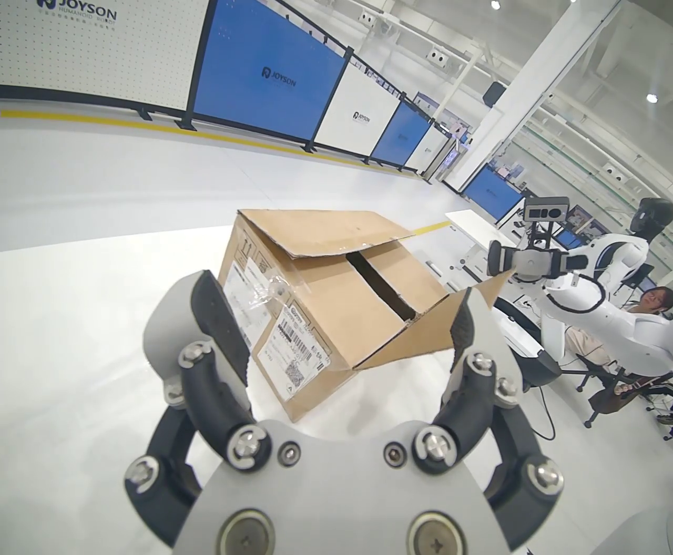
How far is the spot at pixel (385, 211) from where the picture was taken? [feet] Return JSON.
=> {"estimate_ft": 10.5}
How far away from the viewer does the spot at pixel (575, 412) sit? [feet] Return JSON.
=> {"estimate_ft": 6.8}
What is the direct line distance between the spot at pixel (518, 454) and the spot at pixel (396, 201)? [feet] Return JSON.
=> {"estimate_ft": 13.0}
